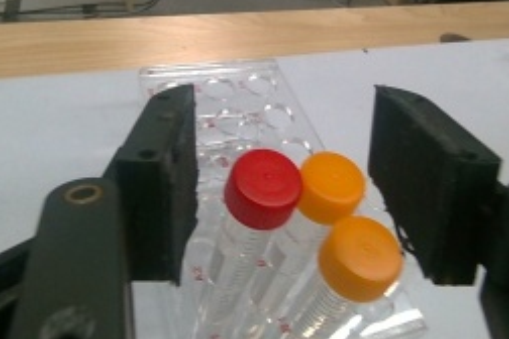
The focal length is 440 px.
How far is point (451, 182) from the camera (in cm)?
7.5
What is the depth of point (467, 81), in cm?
40.0
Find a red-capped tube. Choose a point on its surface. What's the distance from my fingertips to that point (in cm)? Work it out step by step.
Where the fingertips would meet: at (278, 123), depth ≈ 11.2 cm
Red-capped tube: at (263, 186), depth ≈ 11.8 cm
Ahead = object depth − fingertip depth = 11.8 − 11.2 = 0.6 cm
Right of the fingertips ≈ -0.3 cm
Down from the fingertips ≈ 1.7 cm
Total distance = √(ahead² + right² + down²) = √(0.6² + (-0.3)² + 1.7²) = 1.8 cm
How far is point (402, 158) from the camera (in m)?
0.09
